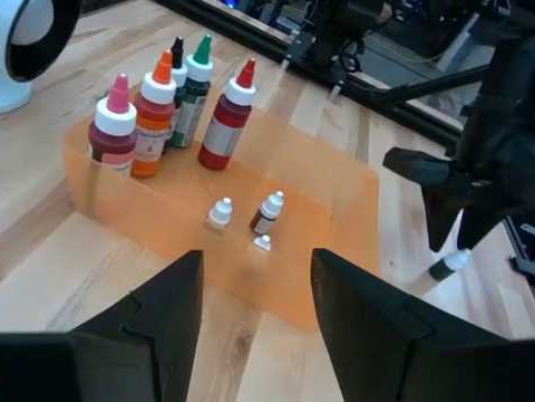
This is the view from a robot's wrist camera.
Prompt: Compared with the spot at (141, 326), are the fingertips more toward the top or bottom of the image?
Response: top

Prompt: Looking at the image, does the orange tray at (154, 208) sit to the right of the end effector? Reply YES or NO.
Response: NO

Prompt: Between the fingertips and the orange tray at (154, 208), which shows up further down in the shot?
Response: the fingertips

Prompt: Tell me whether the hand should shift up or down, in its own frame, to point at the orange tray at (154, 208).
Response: down

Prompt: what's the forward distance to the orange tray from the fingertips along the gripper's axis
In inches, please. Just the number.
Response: 5.8

